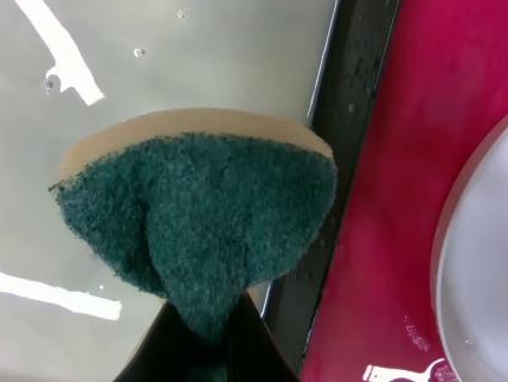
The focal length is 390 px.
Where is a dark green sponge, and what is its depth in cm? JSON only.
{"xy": [195, 208], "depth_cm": 7.5}
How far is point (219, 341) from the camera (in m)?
0.078
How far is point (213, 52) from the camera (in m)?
0.154
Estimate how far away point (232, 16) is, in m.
0.151
